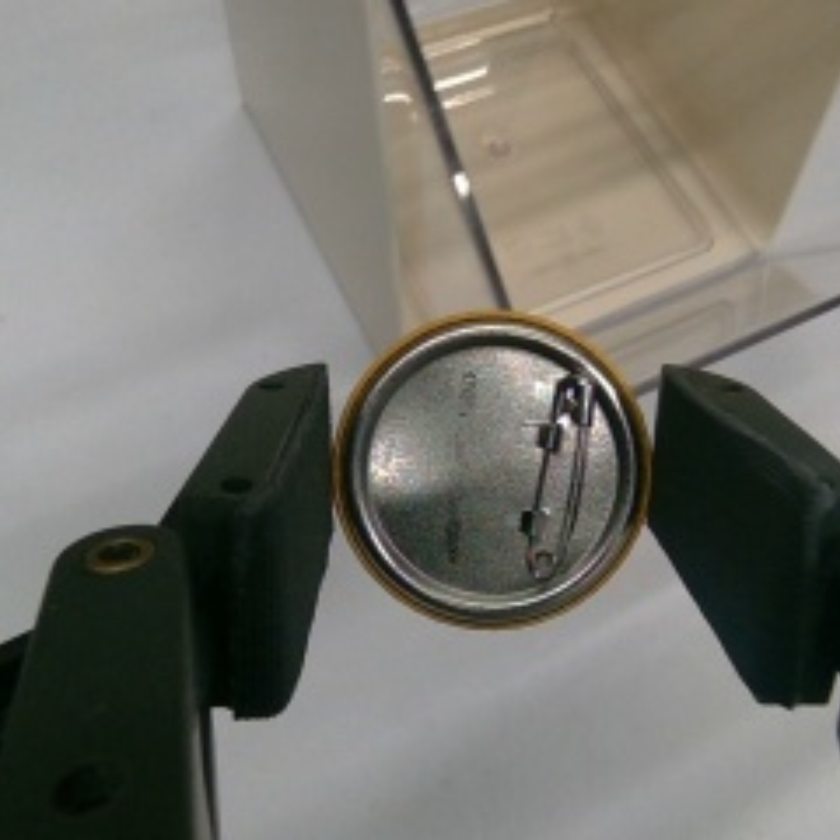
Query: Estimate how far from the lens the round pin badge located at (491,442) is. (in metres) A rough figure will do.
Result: 0.11 metres
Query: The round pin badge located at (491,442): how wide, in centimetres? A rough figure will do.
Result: 4 centimetres
